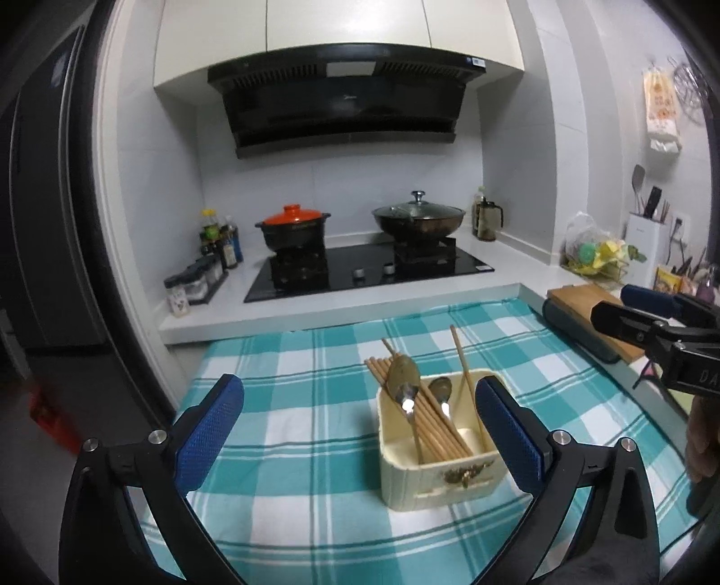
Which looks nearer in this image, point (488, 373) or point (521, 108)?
point (488, 373)

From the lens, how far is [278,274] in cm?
83.9

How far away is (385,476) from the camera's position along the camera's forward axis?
0.25 meters

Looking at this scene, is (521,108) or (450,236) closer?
(521,108)

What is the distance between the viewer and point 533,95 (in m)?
0.63

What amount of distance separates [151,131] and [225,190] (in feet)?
1.55

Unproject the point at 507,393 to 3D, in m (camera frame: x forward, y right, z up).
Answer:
(0.090, 0.057, -0.036)

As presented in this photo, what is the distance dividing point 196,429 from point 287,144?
1103mm

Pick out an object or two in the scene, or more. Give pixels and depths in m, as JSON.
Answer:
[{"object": "large metal spoon", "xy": [404, 383], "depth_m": 0.292}, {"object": "smaller spoon", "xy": [440, 388], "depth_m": 0.317}, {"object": "cream box", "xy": [432, 482], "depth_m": 0.229}, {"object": "teal checked cloth", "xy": [293, 405], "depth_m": 0.455}]

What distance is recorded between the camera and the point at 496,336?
584mm

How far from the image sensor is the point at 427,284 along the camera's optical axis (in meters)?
0.74

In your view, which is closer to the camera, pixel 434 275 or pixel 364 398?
pixel 364 398

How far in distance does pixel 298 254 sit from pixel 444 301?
1.565ft

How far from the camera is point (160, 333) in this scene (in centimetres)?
61.6

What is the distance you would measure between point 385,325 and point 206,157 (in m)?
1.00

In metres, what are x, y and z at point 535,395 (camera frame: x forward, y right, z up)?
(0.403, 0.319, -0.175)

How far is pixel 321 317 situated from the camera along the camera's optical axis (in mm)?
664

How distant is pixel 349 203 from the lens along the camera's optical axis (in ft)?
3.70
